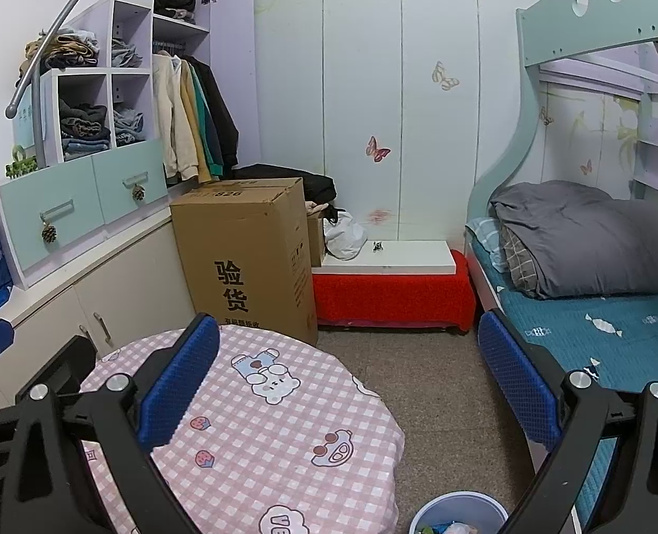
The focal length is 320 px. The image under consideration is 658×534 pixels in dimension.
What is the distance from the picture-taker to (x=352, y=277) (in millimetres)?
1495

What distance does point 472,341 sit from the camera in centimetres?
150.6

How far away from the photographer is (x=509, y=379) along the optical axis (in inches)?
3.45

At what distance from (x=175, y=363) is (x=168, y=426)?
0.063 ft

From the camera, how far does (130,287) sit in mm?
938

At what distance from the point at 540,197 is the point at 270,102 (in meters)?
1.441

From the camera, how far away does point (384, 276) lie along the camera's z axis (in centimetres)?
149.1

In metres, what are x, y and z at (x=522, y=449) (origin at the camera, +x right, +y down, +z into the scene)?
(0.692, 0.713, 0.913)

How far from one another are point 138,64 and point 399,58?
3.952 ft

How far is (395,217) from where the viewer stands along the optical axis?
5.553ft

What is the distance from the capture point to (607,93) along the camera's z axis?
108.8cm

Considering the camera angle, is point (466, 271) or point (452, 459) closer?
point (452, 459)

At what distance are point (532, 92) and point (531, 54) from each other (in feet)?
0.693

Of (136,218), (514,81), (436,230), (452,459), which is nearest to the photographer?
(452,459)

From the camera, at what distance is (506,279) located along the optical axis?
1190mm

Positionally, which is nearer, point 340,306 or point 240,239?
point 240,239

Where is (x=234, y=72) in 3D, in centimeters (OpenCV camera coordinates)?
(-50.2, -96.9, 138.6)

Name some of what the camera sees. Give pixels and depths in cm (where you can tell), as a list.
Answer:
- tall cardboard box (247, 256): 111.6 cm
- pale blue trash bin (458, 532)
- round table (263, 429): 41.2 cm
- bunk bed (610, 329): 80.5 cm
- red-covered low bench (390, 293): 148.7 cm
